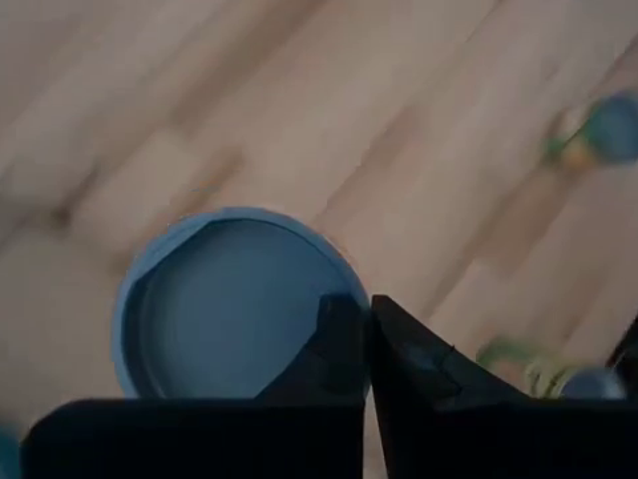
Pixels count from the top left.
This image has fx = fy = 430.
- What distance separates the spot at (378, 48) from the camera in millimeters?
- 372mm
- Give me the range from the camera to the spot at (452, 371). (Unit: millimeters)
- 66mm
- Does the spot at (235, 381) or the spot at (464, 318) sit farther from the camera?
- the spot at (464, 318)
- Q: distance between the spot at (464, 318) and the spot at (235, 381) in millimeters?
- 322mm
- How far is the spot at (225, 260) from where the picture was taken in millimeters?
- 116mm
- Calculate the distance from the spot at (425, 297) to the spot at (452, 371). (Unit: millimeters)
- 331mm
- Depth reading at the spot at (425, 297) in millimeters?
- 386mm
